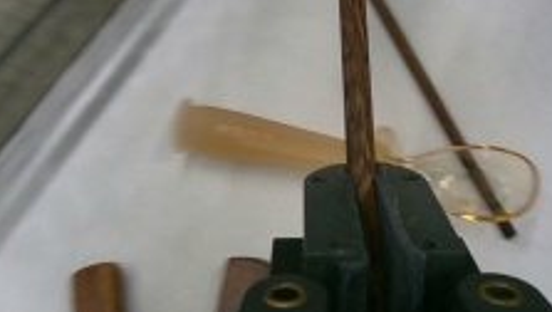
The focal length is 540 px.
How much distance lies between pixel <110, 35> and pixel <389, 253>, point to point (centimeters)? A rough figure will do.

Looks like 19 centimeters.

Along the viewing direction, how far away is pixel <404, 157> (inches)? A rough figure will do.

It's 8 inches away.

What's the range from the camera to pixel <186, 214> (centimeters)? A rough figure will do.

Somewhere near 20 centimeters.

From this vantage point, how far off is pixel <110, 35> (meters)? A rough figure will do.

Estimated at 0.24 meters.

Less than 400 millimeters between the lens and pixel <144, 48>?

Yes.

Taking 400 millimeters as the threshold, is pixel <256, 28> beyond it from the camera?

No.

